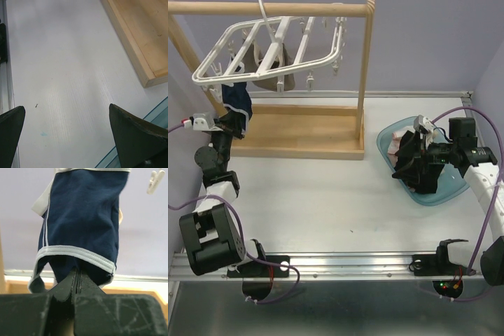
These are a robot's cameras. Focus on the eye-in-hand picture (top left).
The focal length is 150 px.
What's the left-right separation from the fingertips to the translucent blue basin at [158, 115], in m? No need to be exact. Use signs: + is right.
+0.18
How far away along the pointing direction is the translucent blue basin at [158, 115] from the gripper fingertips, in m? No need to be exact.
0.06
